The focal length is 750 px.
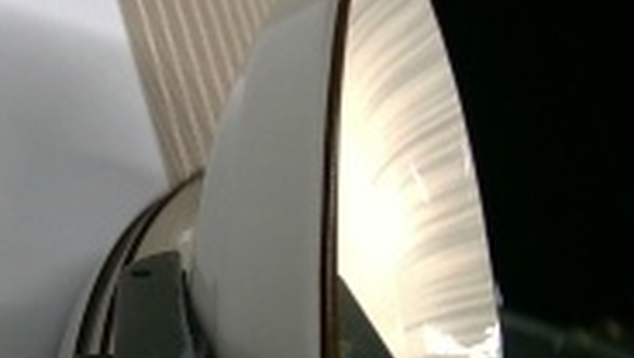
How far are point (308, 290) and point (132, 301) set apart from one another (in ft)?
0.100

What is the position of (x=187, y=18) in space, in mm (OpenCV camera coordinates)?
(-52, -63, 303)

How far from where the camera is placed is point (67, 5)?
0.238 meters

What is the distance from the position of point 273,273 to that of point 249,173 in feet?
0.046

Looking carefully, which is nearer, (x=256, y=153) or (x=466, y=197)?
(x=256, y=153)

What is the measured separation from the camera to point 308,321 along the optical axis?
7.7 cm

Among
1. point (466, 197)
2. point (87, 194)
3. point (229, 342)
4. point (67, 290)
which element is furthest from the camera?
point (466, 197)

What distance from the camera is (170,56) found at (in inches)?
11.08

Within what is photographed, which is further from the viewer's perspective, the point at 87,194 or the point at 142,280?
the point at 87,194

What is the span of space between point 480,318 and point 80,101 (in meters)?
0.138

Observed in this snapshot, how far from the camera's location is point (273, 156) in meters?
0.088

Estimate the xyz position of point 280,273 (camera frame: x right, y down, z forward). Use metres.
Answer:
(-0.004, 0.010, 0.081)

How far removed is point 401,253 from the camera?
0.753ft

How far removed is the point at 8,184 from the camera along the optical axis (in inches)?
7.45

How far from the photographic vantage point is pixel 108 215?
219mm

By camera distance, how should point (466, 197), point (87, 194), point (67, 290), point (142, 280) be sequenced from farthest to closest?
point (466, 197), point (87, 194), point (67, 290), point (142, 280)

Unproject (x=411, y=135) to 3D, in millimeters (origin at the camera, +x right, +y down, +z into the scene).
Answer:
(25, -11, 221)

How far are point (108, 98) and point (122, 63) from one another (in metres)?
0.019

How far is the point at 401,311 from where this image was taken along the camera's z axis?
0.230m

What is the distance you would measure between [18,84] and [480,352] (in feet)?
0.514

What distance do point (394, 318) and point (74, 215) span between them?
0.100 metres

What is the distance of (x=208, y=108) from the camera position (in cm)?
29.1

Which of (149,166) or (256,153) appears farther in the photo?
(149,166)
